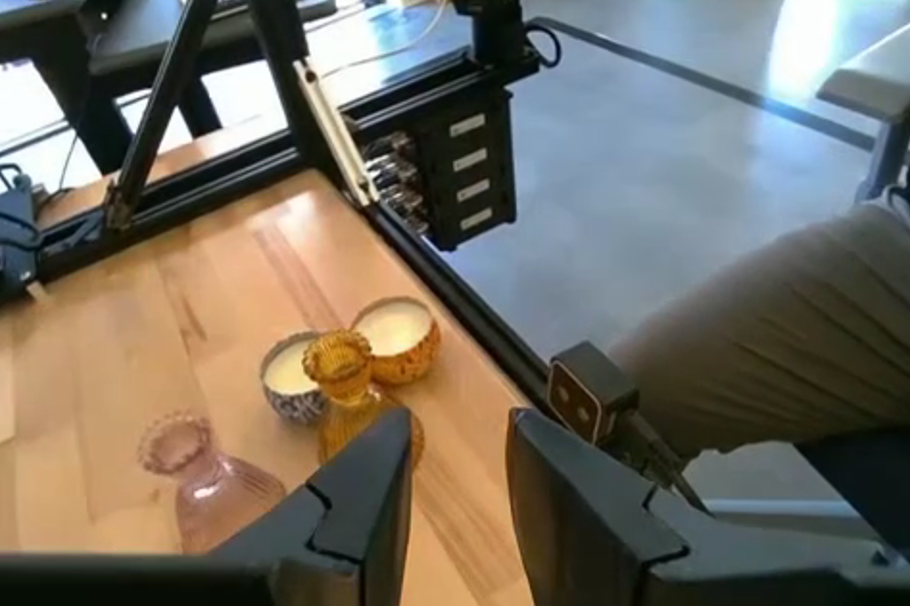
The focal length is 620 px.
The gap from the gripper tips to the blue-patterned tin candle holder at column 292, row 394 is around 29.8 centimetres.
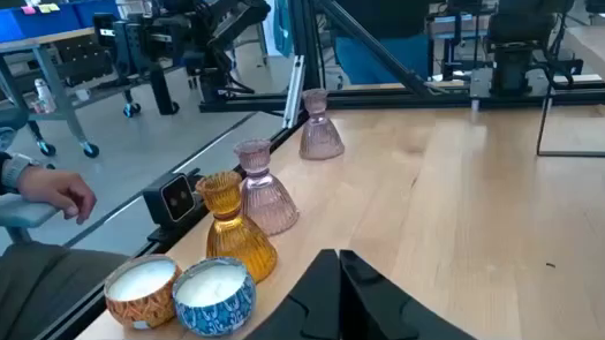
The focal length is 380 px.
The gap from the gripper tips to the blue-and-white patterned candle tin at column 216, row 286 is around 19.9 centimetres.
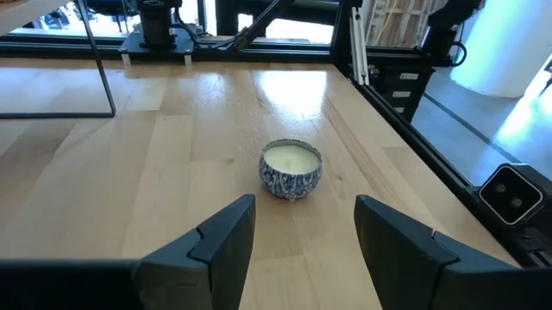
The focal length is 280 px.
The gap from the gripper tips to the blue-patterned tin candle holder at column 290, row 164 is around 16.2 centimetres.
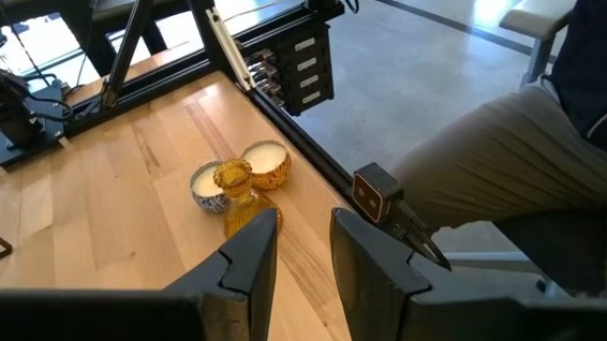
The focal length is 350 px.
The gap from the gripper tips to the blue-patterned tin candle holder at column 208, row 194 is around 32.6 centimetres.
